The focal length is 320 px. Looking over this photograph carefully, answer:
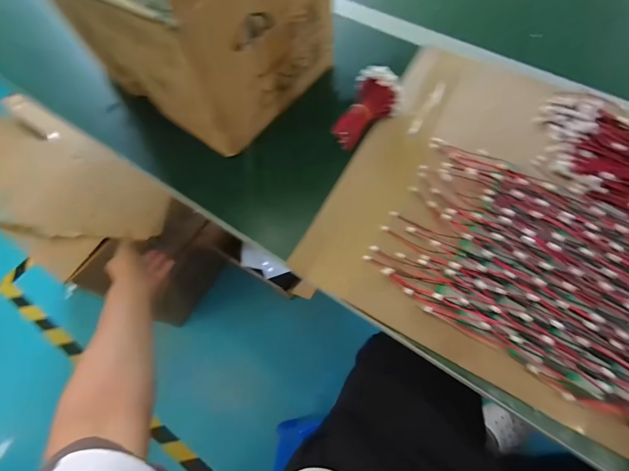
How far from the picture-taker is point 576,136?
0.388m

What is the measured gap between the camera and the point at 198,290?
110.7 centimetres

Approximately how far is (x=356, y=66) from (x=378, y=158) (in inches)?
9.64

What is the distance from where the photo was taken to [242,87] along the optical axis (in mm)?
357

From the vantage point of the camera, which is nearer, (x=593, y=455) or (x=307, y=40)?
(x=593, y=455)

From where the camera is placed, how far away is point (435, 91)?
452 millimetres

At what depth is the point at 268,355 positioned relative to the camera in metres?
1.163

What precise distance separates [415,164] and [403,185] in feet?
0.110

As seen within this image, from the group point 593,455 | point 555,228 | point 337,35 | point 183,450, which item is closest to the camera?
point 593,455

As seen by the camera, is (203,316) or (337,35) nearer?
(337,35)

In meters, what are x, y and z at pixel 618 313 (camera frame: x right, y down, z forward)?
(0.293, 0.076, 0.307)

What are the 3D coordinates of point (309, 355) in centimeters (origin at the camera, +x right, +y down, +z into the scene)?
(-1.9, 43.7, 115.8)

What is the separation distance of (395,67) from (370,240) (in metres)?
0.335

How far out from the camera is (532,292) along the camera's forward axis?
12.51 inches

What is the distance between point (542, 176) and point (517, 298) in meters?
0.160

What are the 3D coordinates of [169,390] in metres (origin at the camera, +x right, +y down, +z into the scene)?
(-0.467, 0.501, 1.027)

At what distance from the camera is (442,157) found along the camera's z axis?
1.295 ft

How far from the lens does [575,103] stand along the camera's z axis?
1.338ft

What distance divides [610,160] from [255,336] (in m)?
1.076

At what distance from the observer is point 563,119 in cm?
40.7

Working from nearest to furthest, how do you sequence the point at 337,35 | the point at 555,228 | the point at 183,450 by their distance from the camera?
the point at 555,228, the point at 337,35, the point at 183,450

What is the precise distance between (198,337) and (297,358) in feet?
1.179
